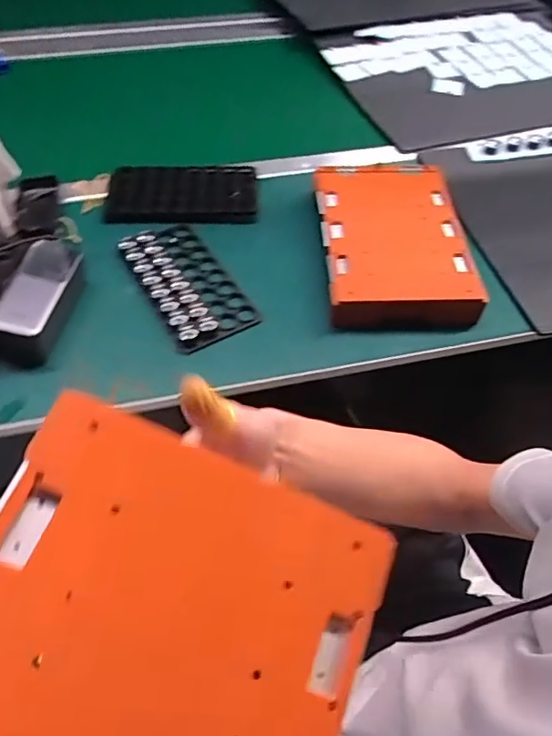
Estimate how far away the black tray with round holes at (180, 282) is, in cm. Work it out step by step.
Endpoints: (152, 229), (222, 340)
Actual span ~ 15.4 cm
Span in the image = sqrt((222 - 152)**2 + (340 - 229)**2) = 131 px
Focal length ~ 550 px
Depth = focal length * actual span / span in the image = 550 * 15.4 / 131 = 64.7 cm
